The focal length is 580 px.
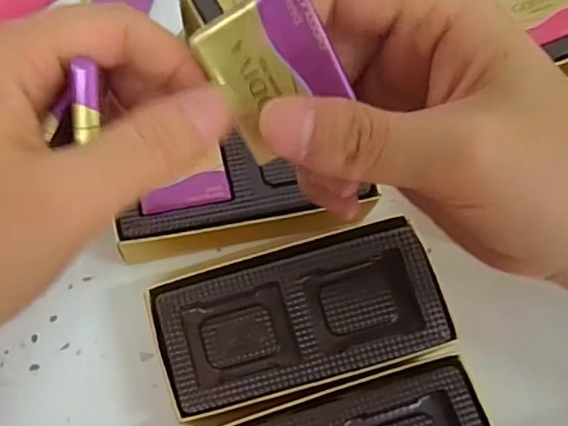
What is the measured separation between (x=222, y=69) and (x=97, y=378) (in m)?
0.15

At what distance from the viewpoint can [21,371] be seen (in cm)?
23.7

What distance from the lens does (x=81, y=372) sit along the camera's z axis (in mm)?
240

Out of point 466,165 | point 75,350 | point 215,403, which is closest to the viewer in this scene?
point 466,165

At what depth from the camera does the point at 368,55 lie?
0.575ft

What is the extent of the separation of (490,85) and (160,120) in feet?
0.27

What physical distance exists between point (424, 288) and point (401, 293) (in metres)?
0.01

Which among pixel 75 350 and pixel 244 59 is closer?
pixel 244 59

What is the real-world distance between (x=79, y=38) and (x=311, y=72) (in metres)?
0.06

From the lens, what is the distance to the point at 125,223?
0.777 feet

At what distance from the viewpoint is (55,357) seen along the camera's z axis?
0.792 feet

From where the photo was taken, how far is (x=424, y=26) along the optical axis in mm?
158

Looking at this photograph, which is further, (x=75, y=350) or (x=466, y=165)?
(x=75, y=350)

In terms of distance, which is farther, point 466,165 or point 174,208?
point 174,208

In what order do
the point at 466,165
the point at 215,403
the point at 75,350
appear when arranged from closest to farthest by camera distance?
the point at 466,165, the point at 215,403, the point at 75,350

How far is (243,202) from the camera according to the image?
249mm

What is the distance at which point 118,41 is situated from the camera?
5.85 inches

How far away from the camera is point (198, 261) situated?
0.27m

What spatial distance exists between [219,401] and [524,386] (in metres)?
0.14

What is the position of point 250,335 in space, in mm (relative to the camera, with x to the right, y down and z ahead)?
(-15, 51, 230)

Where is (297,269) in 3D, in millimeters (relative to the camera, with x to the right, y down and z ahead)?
(4, 24, 235)

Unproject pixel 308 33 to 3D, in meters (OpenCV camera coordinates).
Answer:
(0.005, -0.046, 0.157)

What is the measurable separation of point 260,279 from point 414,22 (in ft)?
0.38
